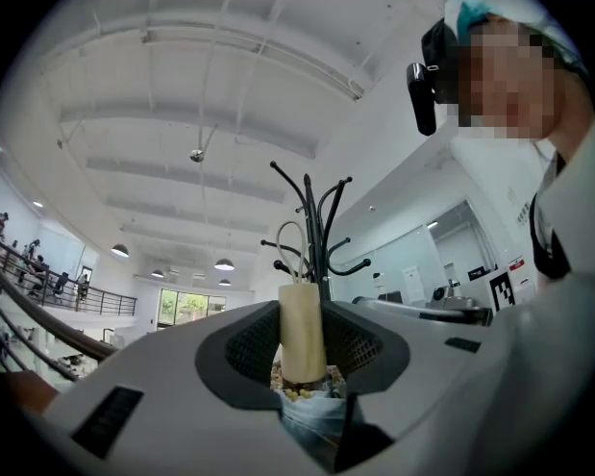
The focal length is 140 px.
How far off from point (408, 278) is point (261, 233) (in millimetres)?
3898

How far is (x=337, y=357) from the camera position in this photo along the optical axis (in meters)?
0.084

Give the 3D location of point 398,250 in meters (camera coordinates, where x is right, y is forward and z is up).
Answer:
(2.106, 2.677, -0.277)

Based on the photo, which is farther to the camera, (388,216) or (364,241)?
(364,241)

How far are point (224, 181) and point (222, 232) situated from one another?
1837 mm

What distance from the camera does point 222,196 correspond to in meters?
3.045

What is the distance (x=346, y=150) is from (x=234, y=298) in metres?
6.393

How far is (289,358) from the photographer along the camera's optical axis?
93 millimetres

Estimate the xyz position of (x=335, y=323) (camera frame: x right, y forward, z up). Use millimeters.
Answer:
(26, 89, -58)

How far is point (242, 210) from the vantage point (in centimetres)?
355.7

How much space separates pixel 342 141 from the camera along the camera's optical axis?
1689mm

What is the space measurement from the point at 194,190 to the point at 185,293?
4596mm

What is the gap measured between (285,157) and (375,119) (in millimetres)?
1577

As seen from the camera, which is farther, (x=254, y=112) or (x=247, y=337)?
(x=254, y=112)

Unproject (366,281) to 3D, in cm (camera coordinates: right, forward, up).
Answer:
(167.4, 326.8, -106.2)

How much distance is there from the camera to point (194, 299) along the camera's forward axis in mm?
4989

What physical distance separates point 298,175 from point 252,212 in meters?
1.599

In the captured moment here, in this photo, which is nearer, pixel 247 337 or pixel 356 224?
pixel 247 337

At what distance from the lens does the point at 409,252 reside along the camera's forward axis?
2470 millimetres

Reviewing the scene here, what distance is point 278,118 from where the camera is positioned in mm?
1730

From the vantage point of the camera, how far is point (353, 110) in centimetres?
150.7

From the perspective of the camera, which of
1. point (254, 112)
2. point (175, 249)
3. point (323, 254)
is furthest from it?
point (175, 249)

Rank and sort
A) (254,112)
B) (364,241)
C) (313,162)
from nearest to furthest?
(254,112), (313,162), (364,241)
